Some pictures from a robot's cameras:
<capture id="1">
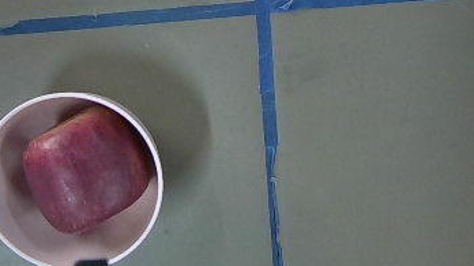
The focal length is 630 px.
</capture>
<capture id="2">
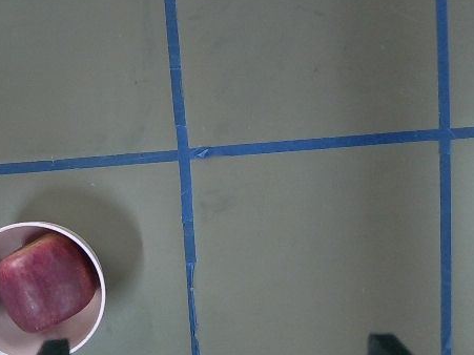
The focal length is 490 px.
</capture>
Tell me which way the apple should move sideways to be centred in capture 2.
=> right
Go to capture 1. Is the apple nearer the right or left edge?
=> left
